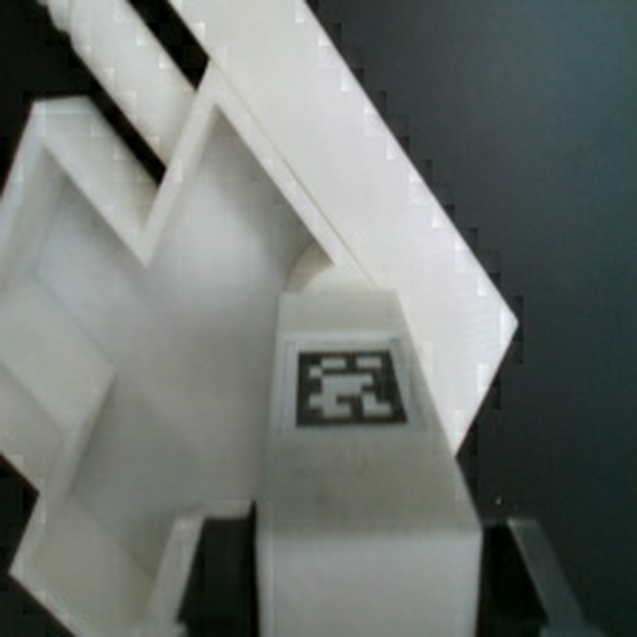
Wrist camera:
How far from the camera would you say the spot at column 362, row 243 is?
4.9 in from the camera.

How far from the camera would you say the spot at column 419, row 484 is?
2.7 in from the camera.

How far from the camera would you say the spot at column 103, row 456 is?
6.2 in from the camera.

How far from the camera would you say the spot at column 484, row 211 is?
6.1 in from the camera.

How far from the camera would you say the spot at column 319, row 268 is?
5.1 in from the camera.

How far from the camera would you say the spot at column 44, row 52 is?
5.4 in from the camera.

